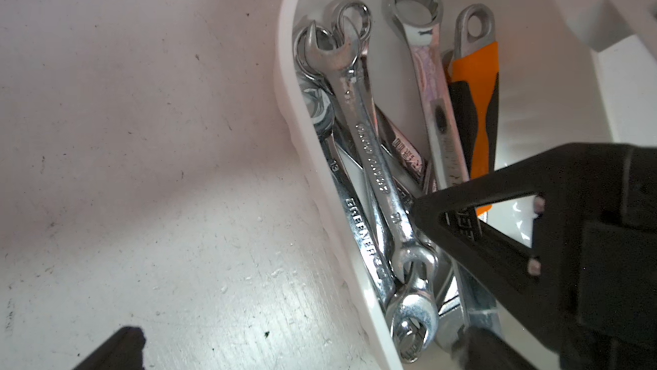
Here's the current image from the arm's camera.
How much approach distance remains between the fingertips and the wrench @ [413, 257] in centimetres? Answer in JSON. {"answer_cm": 9.2}
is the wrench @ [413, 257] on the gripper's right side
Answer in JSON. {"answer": true}
